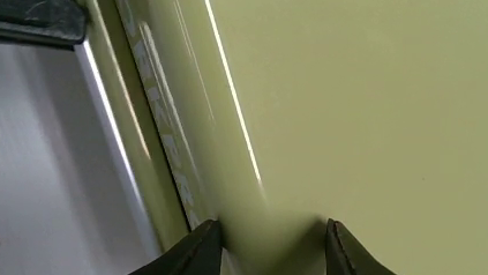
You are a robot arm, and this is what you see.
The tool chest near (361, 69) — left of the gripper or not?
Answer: No.
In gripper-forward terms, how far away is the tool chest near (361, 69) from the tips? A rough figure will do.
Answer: 4 centimetres.
